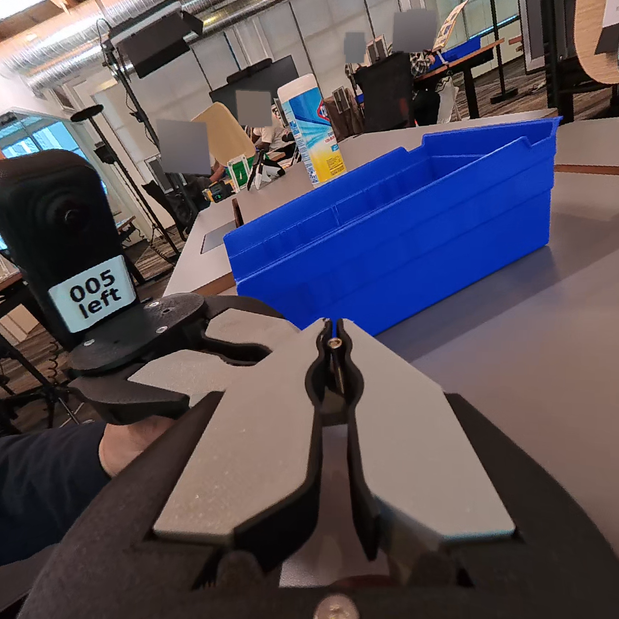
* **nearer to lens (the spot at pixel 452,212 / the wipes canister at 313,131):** The spot at pixel 452,212.
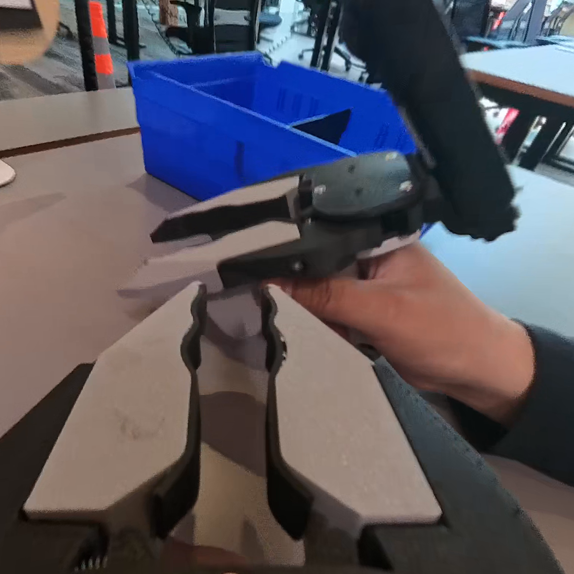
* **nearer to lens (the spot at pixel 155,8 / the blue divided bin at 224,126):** The blue divided bin at 224,126.
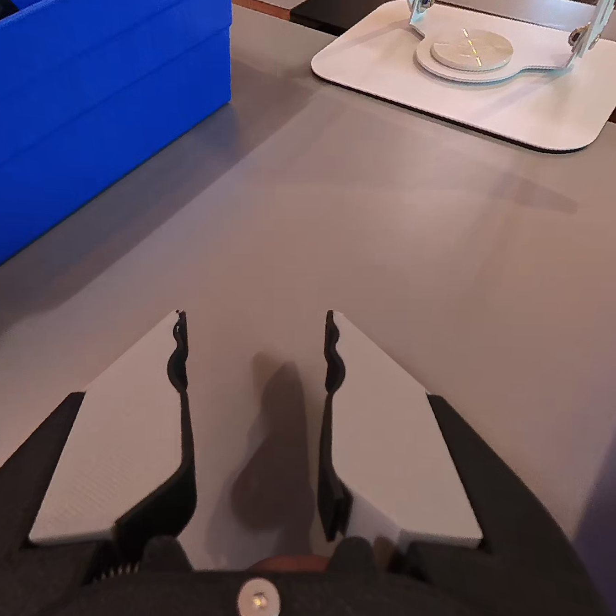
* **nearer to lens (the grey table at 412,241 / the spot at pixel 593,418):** The spot at pixel 593,418.
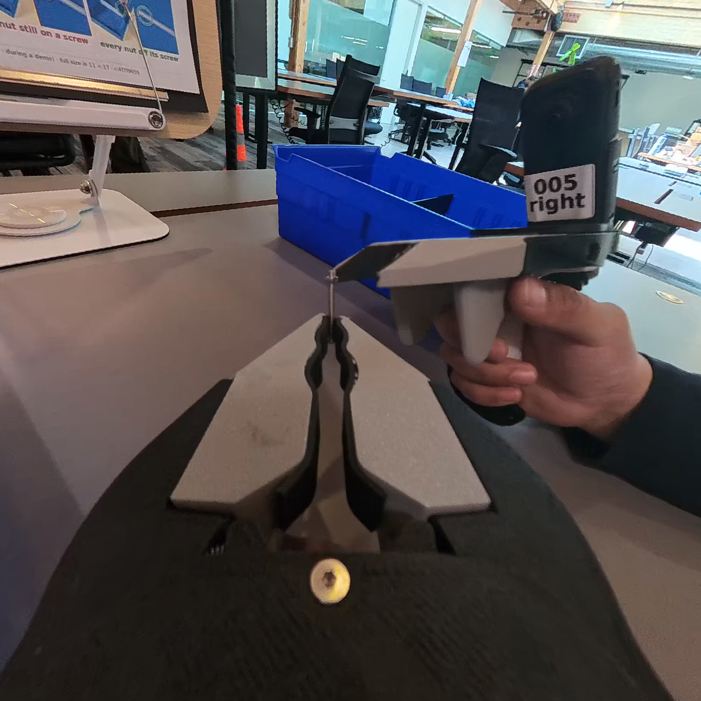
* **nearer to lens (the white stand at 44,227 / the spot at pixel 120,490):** The spot at pixel 120,490.
